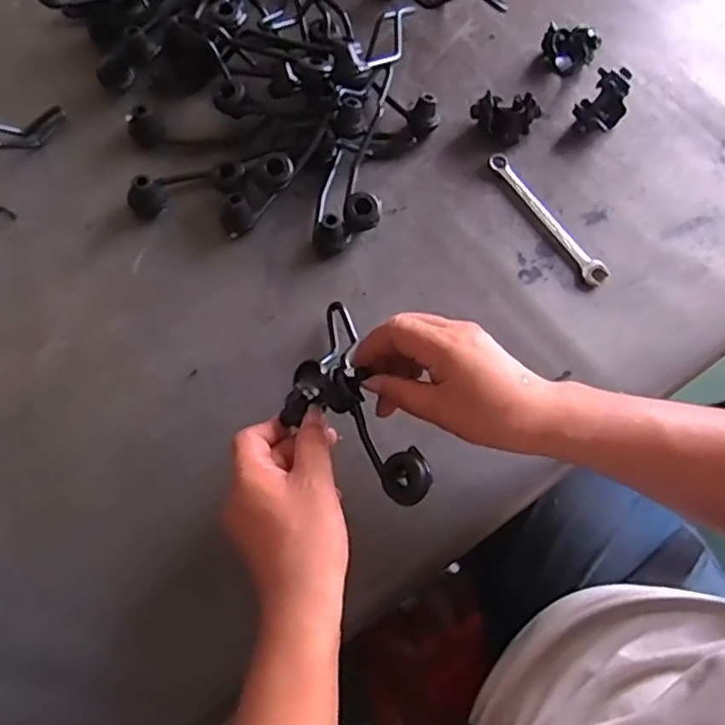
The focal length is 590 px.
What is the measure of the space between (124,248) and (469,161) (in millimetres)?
345

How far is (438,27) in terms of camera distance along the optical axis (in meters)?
0.66

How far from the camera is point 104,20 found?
642 millimetres

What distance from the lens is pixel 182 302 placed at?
21.09 inches

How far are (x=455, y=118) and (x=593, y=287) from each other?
0.23 m

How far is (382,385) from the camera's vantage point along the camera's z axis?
414 mm

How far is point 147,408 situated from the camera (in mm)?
504

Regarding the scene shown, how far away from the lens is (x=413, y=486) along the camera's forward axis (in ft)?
1.27

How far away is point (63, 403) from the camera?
50.5cm

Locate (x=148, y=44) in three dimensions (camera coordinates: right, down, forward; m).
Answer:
(-0.211, -0.315, 0.587)

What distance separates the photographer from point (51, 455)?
490mm

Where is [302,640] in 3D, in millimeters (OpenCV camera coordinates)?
(-35, 162, 353)

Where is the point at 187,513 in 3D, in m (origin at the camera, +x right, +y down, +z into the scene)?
(-0.141, 0.121, 0.491)

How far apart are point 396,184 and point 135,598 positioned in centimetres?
42.5

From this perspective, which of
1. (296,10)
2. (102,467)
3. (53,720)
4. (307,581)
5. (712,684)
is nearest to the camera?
(712,684)

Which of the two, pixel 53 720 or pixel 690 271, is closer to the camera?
pixel 53 720

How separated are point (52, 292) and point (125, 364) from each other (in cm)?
10.1

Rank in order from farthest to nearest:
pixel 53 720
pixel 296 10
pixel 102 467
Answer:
pixel 296 10 > pixel 102 467 > pixel 53 720

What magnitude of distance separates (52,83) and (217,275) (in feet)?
1.02

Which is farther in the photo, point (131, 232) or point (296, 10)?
point (296, 10)

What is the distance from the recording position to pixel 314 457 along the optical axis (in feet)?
1.32

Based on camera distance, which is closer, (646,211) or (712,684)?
(712,684)

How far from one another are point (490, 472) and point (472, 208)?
26.0 centimetres
